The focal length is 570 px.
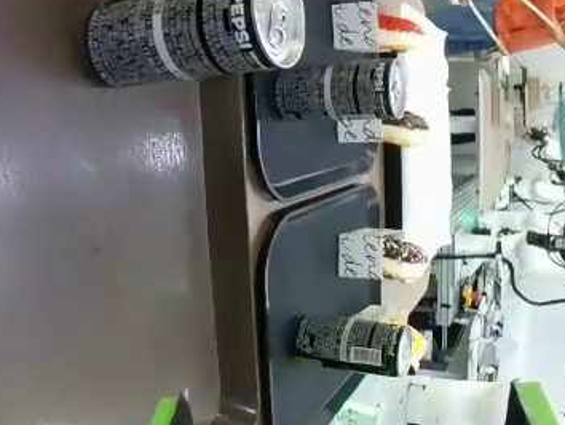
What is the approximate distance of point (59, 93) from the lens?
291 mm

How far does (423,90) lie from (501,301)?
2.278 m

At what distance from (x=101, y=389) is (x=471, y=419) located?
918 millimetres

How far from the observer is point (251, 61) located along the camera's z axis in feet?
0.871

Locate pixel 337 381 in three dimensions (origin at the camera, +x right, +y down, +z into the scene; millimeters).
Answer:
(68, 211, 697)

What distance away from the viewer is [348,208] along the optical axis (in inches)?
27.68

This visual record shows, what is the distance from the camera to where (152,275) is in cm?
37.1

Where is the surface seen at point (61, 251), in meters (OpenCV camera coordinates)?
(-0.121, 0.020, 0.299)

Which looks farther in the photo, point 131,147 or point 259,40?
point 131,147

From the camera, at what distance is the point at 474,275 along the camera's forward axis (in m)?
2.858

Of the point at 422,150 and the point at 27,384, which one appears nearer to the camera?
the point at 27,384

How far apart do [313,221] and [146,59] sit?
1.156ft

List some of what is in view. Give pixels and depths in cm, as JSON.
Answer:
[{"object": "brown tray", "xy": [5, 226], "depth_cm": 26.3}]

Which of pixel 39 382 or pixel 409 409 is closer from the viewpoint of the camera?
pixel 39 382

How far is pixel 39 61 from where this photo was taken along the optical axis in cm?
27.6

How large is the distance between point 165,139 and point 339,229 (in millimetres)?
340

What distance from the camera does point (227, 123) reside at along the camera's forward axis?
1.371ft

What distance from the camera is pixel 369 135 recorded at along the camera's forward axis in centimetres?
72.5
